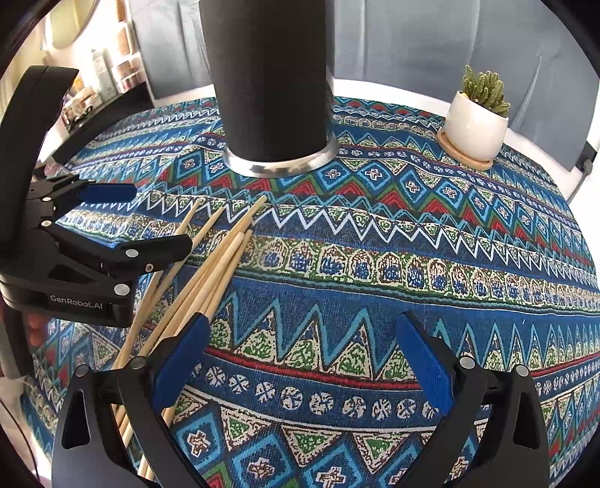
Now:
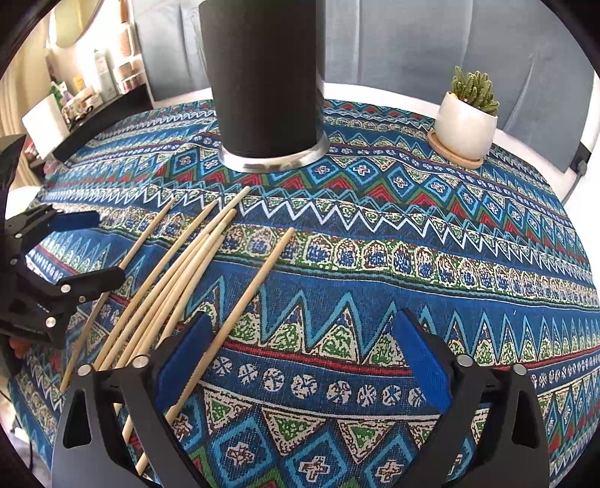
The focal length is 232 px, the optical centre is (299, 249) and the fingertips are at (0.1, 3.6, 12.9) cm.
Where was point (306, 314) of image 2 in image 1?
[322, 330]
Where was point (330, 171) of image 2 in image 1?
[341, 175]
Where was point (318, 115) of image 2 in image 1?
[327, 114]
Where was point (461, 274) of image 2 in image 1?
[473, 285]
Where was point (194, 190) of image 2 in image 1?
[199, 196]
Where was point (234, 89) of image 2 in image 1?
[240, 88]
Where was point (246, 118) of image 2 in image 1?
[252, 121]
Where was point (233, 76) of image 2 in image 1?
[239, 73]
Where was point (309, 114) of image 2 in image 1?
[320, 114]
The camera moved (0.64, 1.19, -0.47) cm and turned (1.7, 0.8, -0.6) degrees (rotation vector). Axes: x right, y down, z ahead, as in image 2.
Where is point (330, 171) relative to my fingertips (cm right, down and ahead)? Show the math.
Same point in image 1: (341, 175)
Lens distortion: small
With the camera's turn undone = (341, 175) rotated by (-1.7, -0.8, 0.6) degrees = (338, 183)
Parallax in y = 183 − 171 = 12 px
Pixels from centre = 183 − 249 = -66 px
Depth = (focal length × move down − pixels from centre × move ahead) ÷ parallax = (232 × 1.19 − (-66) × (-0.47)) ÷ 12 = (276.08 − 31.02) ÷ 12 = 245.06 ÷ 12 = 20.4 cm
Right of the camera ≈ 2.9 cm
Down from the camera ≈ -7.3 cm
From the fingertips = (right, down, depth) − fingertips = (2.9, -7.3, 20.4) − (0.1, 3.6, 12.9) = (2.8, -10.9, 7.5) cm
Between the fingers? no
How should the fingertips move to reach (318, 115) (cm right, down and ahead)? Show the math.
Same point in image 1: (327, 114)
Lens distortion: too large to triangulate
Estimated depth ≈ 18.4 cm
Right of the camera ≈ 1.7 cm
Down from the camera ≈ -12.2 cm
From the fingertips = (right, down, depth) − fingertips = (1.7, -12.2, 18.4) − (0.1, 3.6, 12.9) = (1.6, -15.8, 5.5) cm
Between the fingers? no
